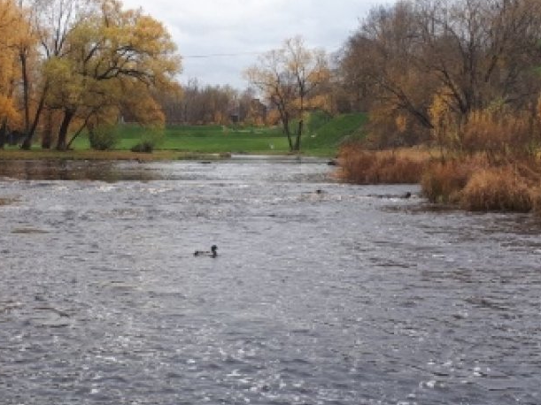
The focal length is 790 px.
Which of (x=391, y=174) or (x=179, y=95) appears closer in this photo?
(x=391, y=174)

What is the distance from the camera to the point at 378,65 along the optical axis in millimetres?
68091

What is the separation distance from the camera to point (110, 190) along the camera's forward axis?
37185mm

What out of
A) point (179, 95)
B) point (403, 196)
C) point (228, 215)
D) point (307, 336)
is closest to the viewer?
point (307, 336)

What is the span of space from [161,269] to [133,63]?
200 ft

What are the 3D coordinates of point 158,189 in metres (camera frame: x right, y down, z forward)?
(-5.50, -0.63, 38.69)

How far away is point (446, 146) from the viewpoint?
3717 cm

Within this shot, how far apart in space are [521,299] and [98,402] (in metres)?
8.51

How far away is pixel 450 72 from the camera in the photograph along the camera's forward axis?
209ft

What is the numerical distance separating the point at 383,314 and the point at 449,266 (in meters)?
5.12

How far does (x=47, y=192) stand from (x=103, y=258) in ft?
61.8

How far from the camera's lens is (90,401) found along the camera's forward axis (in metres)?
8.09

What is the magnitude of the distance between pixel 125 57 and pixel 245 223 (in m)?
52.4

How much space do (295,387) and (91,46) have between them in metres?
70.2

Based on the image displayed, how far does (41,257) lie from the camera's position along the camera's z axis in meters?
17.2

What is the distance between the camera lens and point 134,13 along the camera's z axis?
77.2 metres

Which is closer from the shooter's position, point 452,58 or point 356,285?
point 356,285

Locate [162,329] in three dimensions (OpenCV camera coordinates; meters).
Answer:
(-1.55, 1.82, 11.21)

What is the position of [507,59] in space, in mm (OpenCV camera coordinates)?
(17716, -10728, 62709)

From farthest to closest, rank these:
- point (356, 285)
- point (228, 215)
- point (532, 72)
point (532, 72) → point (228, 215) → point (356, 285)

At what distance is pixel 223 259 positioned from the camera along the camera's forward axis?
17690 millimetres

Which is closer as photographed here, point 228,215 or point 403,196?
point 228,215

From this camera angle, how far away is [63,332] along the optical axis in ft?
35.5
